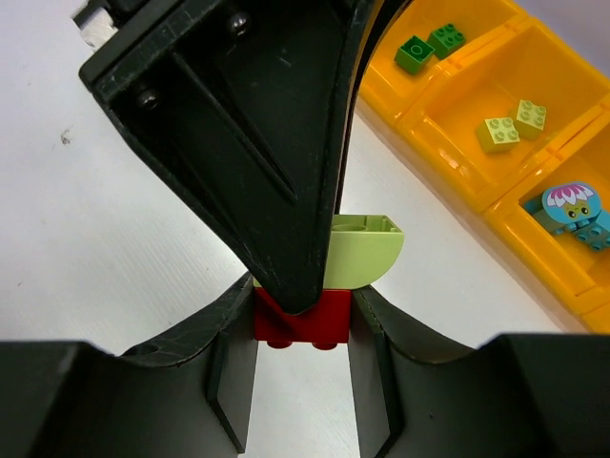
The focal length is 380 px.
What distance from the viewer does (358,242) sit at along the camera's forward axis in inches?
4.59

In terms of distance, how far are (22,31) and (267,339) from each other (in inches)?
19.06

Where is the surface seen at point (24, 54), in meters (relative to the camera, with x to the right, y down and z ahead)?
(-0.298, -0.185, 0.399)

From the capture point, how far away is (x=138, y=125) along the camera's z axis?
9.5cm

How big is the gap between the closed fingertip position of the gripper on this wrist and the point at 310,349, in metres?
0.186

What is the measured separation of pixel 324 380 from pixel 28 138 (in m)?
0.361

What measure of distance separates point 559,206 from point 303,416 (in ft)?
0.983

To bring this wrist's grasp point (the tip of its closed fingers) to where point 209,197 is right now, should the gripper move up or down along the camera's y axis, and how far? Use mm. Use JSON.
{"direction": "up", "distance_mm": 29}

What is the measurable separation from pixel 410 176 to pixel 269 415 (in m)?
0.262

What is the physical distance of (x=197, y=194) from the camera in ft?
0.338

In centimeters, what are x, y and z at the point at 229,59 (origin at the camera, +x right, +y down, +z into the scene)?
(-1.8, -4.2, 9.4)

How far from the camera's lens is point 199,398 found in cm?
6.6

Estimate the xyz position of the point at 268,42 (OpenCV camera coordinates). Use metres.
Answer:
(-0.008, -0.045, 0.092)

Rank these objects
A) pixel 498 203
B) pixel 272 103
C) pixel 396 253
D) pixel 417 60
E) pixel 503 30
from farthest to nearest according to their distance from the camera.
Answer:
pixel 417 60 > pixel 503 30 > pixel 498 203 > pixel 396 253 > pixel 272 103

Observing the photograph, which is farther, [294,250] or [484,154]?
[484,154]

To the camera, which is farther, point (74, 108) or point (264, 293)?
point (74, 108)

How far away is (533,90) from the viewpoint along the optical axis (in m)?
0.413

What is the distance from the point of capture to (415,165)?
0.393 metres

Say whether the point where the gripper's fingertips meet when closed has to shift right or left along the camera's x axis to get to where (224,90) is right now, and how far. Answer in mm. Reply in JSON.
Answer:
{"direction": "left", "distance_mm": 20}

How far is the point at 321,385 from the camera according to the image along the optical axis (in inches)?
12.06

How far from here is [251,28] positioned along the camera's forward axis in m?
0.091

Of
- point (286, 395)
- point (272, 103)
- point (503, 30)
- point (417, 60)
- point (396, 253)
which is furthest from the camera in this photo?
point (417, 60)

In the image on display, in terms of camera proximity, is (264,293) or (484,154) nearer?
(264,293)

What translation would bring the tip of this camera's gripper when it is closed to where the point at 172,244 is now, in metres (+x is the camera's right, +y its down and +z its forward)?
(-0.117, -0.005, 0.189)

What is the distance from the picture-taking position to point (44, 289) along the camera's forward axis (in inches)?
12.33

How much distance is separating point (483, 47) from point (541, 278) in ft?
0.739

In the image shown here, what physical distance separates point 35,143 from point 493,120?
0.464m
